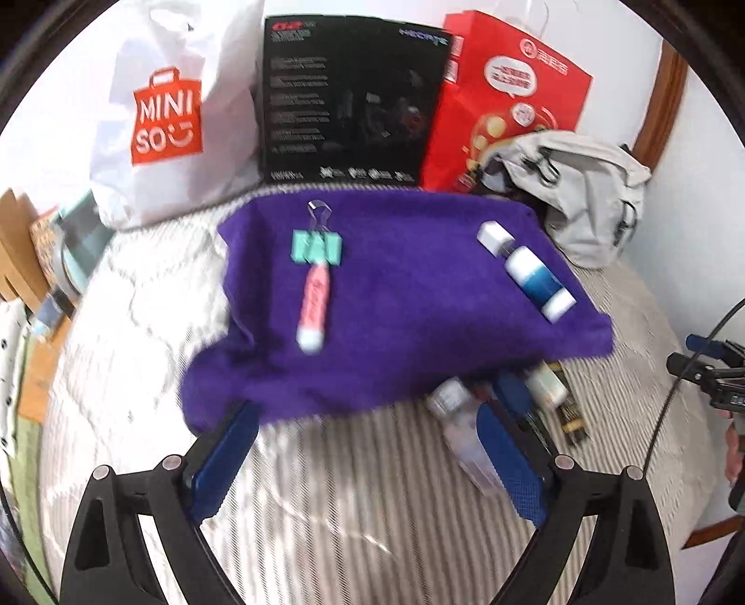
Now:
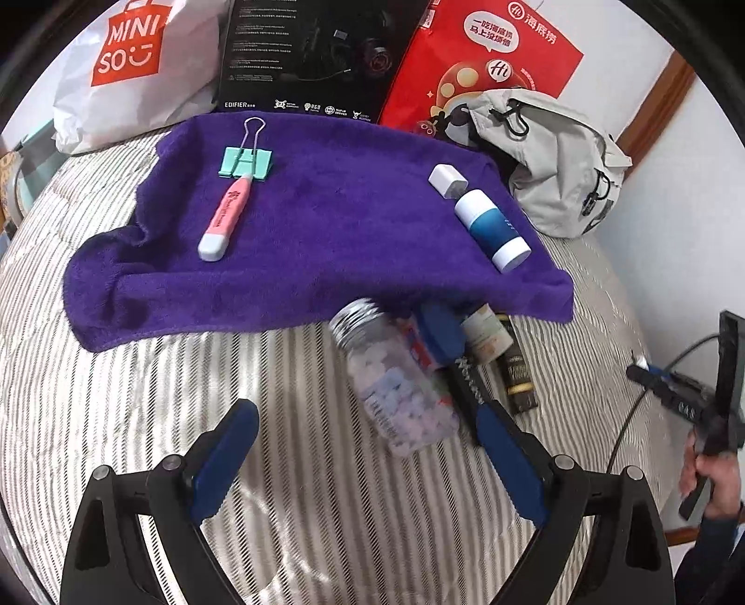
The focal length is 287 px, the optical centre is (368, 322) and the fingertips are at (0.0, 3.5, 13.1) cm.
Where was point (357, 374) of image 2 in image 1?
[452, 439]
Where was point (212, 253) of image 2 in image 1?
[314, 349]
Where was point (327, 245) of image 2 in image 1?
[409, 327]
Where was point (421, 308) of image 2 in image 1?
[496, 378]
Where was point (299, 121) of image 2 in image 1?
[356, 198]
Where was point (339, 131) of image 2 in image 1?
[392, 203]
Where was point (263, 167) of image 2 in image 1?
[336, 252]
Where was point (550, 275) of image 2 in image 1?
[593, 322]
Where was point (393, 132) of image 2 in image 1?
[440, 196]
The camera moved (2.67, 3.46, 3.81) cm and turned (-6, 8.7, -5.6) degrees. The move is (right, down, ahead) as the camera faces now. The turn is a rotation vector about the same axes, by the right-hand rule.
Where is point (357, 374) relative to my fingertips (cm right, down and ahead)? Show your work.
Match in image 1: (452, 439)
Lens distortion: too large to triangulate
Depth ≈ 14.2 cm
Right of the camera = (x − centre x) × depth / focal length = (357 − 368) × 14.2 / 287 = -0.5 cm
Down from the camera = (y − centre y) × depth / focal length = (374 − 322) × 14.2 / 287 = 2.6 cm
Offset = (right, down, depth) − fingertips = (-0.5, 2.6, 14.2) − (0.0, 3.5, 13.1) = (-0.5, -0.9, 1.1) cm
Between the fingers? maybe
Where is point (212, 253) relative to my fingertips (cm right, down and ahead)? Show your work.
Match in image 1: (314, 349)
Lens distortion: too large to triangulate
Depth ≈ 15.2 cm
Right of the camera ≈ -9.5 cm
Down from the camera ≈ -4.2 cm
Offset = (right, down, depth) − fingertips = (-9.5, -4.2, 15.2) − (0.0, 3.5, 13.1) = (-9.5, -7.7, 2.1) cm
Between the fingers? no
